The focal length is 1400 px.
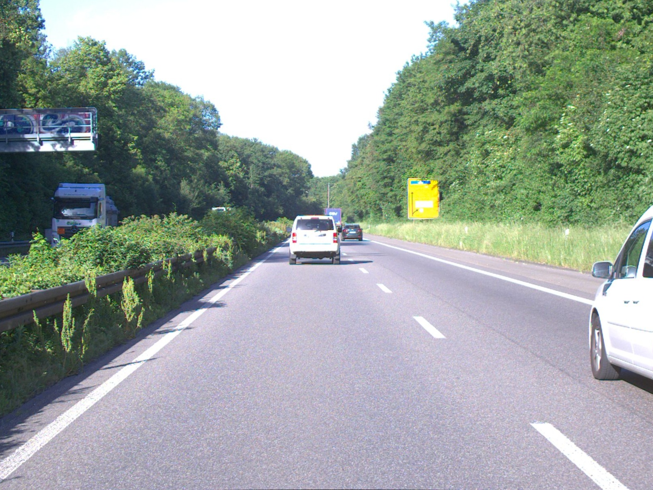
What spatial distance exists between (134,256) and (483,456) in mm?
13628

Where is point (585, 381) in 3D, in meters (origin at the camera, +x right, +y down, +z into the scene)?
(2.48, 1.29, 13.38)

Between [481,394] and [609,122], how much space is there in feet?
133

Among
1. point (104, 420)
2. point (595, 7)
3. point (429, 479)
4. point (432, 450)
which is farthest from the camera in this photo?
point (595, 7)

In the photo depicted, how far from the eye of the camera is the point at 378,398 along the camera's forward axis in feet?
39.4

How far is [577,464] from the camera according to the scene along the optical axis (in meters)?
8.76

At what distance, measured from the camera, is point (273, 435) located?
9853 mm

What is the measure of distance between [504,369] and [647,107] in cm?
3585

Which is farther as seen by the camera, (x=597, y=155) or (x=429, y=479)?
(x=597, y=155)

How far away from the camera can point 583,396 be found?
12.2 metres

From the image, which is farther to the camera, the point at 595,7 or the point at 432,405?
the point at 595,7

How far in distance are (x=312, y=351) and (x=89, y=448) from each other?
7091 millimetres

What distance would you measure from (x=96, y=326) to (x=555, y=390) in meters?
5.40

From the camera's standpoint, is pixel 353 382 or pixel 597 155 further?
pixel 597 155

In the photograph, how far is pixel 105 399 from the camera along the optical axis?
38.8 ft

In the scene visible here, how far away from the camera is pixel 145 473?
329 inches

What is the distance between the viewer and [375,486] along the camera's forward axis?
806cm

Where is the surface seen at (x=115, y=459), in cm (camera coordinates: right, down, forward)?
(-134, 135, 887)

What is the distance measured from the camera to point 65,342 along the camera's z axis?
14346 millimetres

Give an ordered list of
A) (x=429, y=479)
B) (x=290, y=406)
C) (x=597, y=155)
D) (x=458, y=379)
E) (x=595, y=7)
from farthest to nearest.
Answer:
(x=595, y=7) > (x=597, y=155) > (x=458, y=379) > (x=290, y=406) > (x=429, y=479)

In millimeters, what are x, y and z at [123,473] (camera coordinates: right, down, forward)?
(-1217, 1360, 8390)

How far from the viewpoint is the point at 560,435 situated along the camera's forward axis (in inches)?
395

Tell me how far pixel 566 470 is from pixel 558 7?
208 ft
